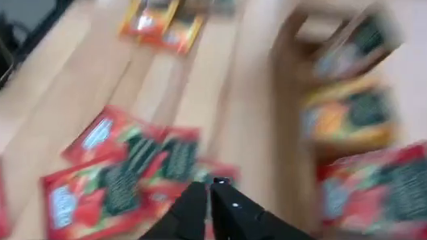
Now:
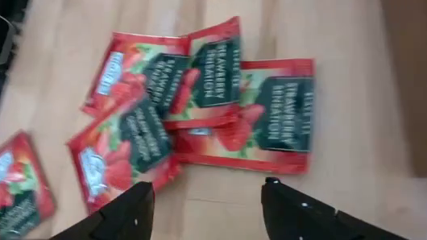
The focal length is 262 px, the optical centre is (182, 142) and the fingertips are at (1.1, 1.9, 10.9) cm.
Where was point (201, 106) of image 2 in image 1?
[165, 178]
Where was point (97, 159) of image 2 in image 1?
[70, 197]
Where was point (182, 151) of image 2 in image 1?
[144, 207]
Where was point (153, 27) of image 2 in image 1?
[138, 112]
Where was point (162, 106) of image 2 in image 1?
[137, 170]
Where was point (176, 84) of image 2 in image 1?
[151, 158]
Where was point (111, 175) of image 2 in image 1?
[80, 213]
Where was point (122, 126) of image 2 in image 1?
[101, 177]
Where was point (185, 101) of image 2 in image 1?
[155, 171]
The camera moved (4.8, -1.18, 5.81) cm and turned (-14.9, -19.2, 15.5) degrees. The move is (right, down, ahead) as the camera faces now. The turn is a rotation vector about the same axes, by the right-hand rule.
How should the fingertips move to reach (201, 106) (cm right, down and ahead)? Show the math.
In image 1: (165, 178)
Lens distortion: small
With the camera's turn undone = (165, 178) rotated by (14.9, 19.2, -15.5) degrees = (255, 101)
Shift in x = 255 - 201 = 54 px
Pixels from centre = 255 - 182 = 73 px
Depth = (focal length * move right - pixels from centre * move ahead) / shift = (262 * 4.8 - 73 * 5.81) / 54 = (1257.6 - 424.13) / 54 = 833.47 / 54 = 15.4 cm
Right of the camera = (x - centre x) * depth / focal length = (201 - 182) * 15.4 / 262 = 1.1 cm
Down from the camera = (y - centre y) * depth / focal length = (106 - 142) * 15.4 / 262 = -2.1 cm
From the fingertips = (right, down, depth) - fingertips = (1.1, -2.1, 15.4) - (1.1, 1.9, 10.9) = (0.0, -4.0, 4.5) cm
Between the fingers? no
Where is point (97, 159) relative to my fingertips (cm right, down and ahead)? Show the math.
In image 1: (70, 197)
Lens distortion: small
With the camera's turn undone = (70, 197) rotated by (14.9, 19.2, -15.5) degrees = (173, 141)
Shift in x = 173 - 97 = 76 px
Pixels from centre = 173 - 182 = -9 px
Depth = (focal length * move right - pixels from centre * move ahead) / shift = (262 * 4.8 - (-9) * 5.81) / 76 = (1257.6 - (-52.29)) / 76 = 1309.89 / 76 = 17.2 cm
Right of the camera = (x - centre x) * depth / focal length = (97 - 182) * 17.2 / 262 = -5.6 cm
Down from the camera = (y - centre y) * depth / focal length = (159 - 142) * 17.2 / 262 = 1.1 cm
From the fingertips = (right, down, depth) - fingertips = (-5.6, 1.1, 17.2) - (1.1, 1.9, 10.9) = (-6.7, -0.8, 6.3) cm
Between the fingers? no
